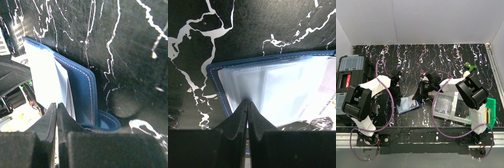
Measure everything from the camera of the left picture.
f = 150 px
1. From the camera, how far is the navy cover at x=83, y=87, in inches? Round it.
5 in
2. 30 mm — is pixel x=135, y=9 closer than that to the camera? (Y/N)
N
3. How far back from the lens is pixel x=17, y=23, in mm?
211 mm
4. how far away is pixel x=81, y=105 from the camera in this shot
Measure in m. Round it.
0.14 m
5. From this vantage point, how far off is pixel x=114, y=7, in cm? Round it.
8 cm
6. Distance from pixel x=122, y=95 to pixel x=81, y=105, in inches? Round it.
2 in
